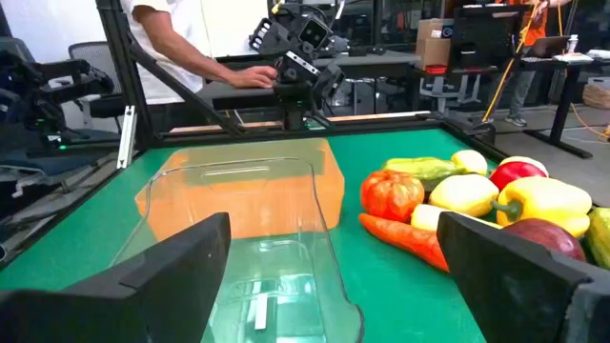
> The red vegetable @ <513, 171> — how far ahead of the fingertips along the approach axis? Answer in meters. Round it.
~0.29 meters
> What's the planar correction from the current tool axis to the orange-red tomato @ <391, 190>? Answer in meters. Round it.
right by 0.09 meters, then down by 0.10 meters
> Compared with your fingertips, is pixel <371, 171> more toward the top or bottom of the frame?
top
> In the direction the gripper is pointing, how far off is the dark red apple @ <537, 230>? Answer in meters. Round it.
~0.15 meters
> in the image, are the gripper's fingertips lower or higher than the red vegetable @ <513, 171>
lower
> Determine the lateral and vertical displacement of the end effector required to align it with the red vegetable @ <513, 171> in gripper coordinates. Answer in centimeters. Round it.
right by 26 centimeters, then down by 9 centimeters
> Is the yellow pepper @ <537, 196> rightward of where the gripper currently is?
yes
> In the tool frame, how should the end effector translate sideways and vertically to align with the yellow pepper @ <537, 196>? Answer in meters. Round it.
right by 0.23 meters, then down by 0.08 meters
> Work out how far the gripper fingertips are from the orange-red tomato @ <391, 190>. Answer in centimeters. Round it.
~29 centimeters
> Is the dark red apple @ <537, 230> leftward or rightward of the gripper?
right
